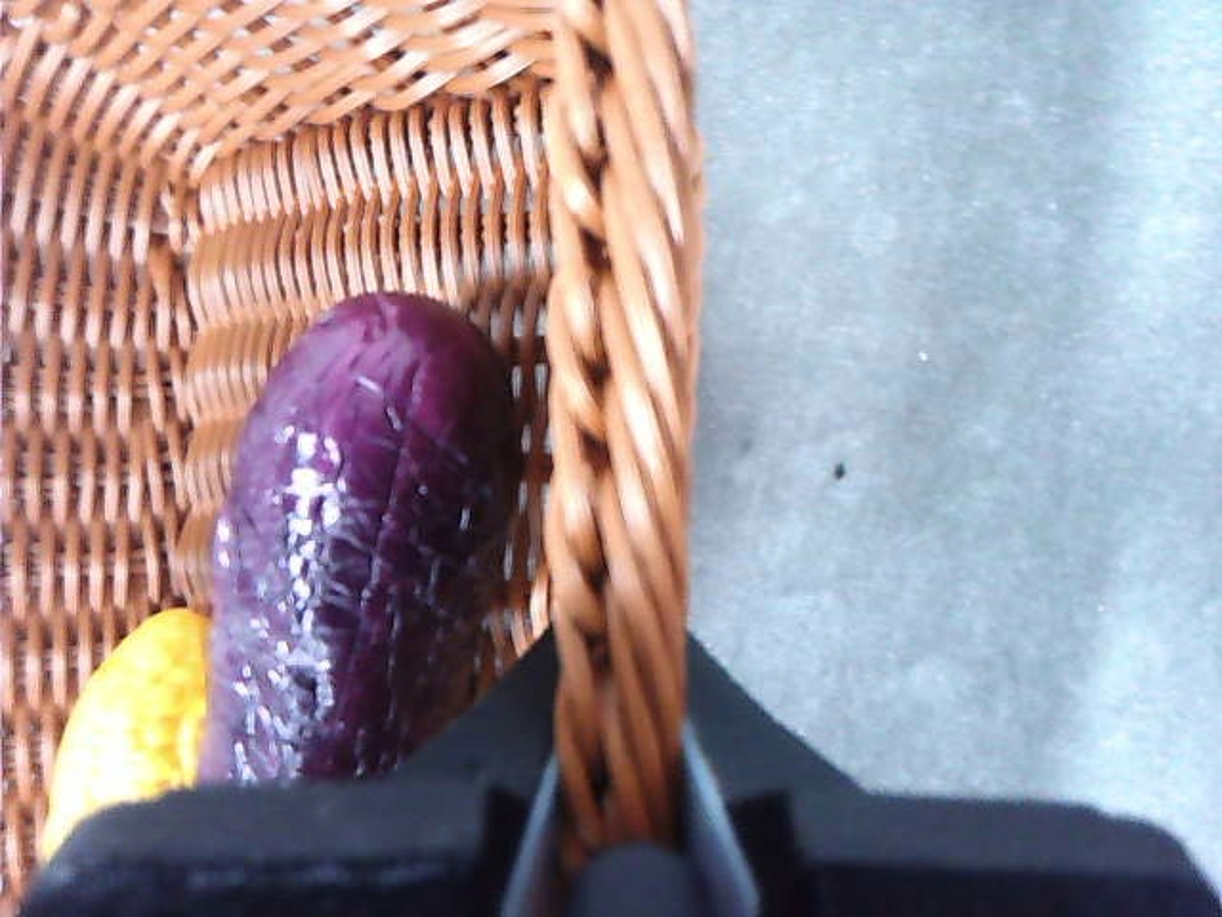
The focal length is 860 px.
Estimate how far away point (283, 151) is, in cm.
21.4
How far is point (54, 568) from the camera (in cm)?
21.5
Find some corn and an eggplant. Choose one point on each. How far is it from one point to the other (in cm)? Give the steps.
Corn: at (125, 736), depth ≈ 18.4 cm
Eggplant: at (356, 554), depth ≈ 13.7 cm
Offset in the image plane ≈ 7.8 cm
Depth offset = 18.4 − 13.7 = 4.7 cm
Straight-line distance = √(offset in the image plane² + depth offset²) = √(7.8² + 4.7²) = 9.1 cm
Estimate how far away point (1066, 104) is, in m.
0.199
